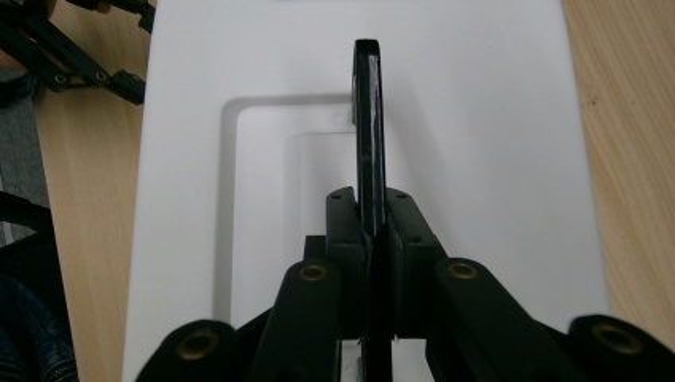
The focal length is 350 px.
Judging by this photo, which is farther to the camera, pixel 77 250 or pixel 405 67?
pixel 77 250

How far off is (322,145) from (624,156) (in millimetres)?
272

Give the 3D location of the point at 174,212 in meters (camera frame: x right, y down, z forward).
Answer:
(-0.063, 0.008, 0.134)

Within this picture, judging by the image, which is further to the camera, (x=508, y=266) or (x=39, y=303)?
(x=39, y=303)

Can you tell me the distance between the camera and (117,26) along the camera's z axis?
32.4 centimetres

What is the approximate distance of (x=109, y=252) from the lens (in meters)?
0.291

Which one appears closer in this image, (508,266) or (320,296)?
(320,296)

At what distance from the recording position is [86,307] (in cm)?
28.4

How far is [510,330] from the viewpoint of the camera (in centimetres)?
5.4

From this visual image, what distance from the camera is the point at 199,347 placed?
0.179 ft

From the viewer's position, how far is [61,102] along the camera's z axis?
31.7 centimetres

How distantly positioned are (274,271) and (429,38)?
4.26 inches

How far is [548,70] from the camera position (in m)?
0.127

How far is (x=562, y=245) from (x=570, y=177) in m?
0.024

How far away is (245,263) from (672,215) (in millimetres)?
320

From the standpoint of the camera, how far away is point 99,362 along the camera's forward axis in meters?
0.277

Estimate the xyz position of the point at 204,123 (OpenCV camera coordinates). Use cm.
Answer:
(-5.4, -2.8, 14.1)
